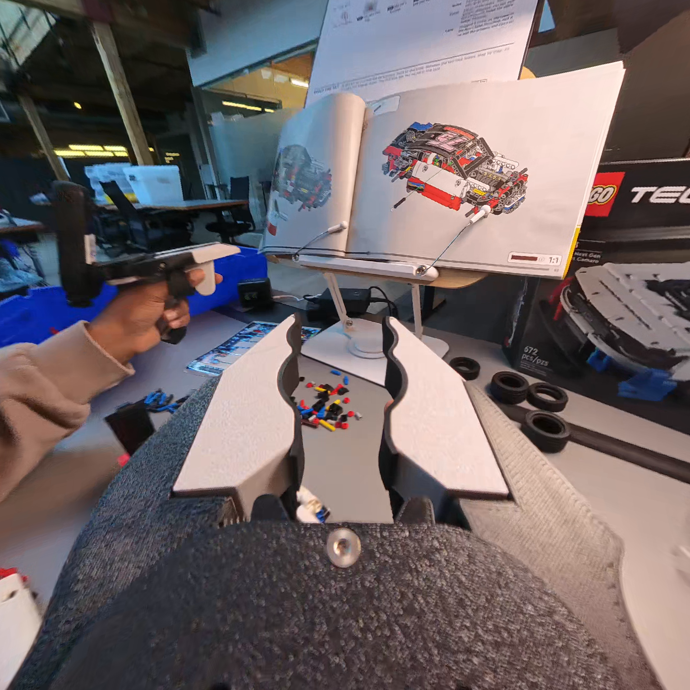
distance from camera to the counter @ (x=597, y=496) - 0.262 m
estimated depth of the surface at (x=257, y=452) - 0.070 m
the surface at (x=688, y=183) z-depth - 0.251 m
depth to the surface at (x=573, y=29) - 3.003 m
